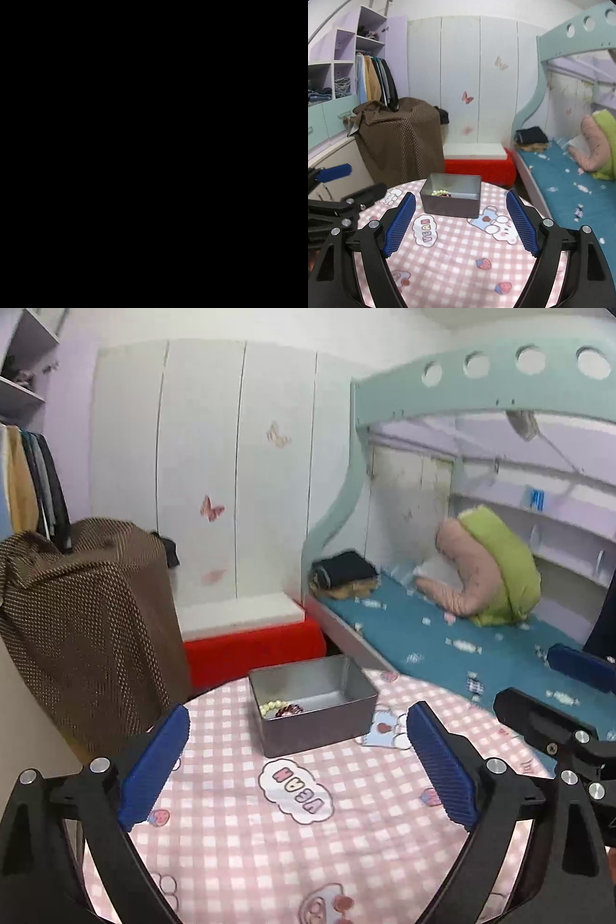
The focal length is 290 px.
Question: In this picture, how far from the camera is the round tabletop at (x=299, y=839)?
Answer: About 22.8cm.

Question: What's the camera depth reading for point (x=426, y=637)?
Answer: About 119.0cm.

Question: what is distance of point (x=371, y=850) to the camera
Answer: About 21.4cm.

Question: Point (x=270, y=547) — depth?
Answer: About 157.9cm.

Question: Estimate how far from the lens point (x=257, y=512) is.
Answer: About 147.3cm.

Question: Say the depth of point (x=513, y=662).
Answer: About 100.7cm.

